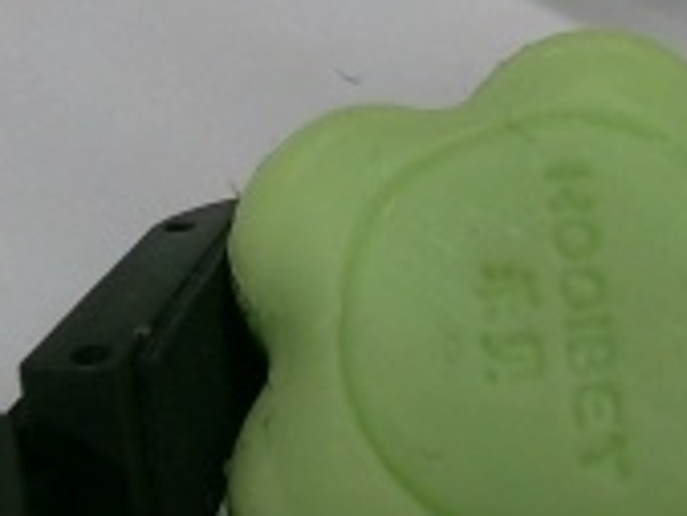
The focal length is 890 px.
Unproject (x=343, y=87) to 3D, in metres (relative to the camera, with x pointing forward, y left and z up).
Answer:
(0.131, 0.000, 0.025)

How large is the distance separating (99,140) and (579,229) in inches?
3.35

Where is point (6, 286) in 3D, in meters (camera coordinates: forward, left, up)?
(0.121, 0.042, -0.003)

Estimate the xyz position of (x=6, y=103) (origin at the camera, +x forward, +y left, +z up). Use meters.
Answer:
(0.135, 0.048, 0.022)

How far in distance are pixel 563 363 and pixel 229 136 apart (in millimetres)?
78

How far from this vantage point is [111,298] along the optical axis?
7.8 centimetres

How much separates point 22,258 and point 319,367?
6.9cm

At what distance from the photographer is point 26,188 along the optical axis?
128 mm

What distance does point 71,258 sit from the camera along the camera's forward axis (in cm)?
12.2

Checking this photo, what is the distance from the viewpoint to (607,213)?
6.4cm

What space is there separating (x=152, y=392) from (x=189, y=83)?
0.07m

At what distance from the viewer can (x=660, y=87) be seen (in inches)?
2.76

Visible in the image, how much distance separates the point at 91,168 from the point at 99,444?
2.62 inches

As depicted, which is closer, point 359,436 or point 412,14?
point 359,436

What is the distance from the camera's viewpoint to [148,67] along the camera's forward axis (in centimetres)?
13.5

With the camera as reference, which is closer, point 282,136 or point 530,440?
point 530,440

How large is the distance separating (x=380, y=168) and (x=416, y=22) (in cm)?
7.2

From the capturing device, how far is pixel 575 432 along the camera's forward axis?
0.06 meters

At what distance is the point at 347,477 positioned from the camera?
0.06 m

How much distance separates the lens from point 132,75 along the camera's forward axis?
13.5cm

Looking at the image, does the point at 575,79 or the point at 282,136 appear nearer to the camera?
the point at 575,79
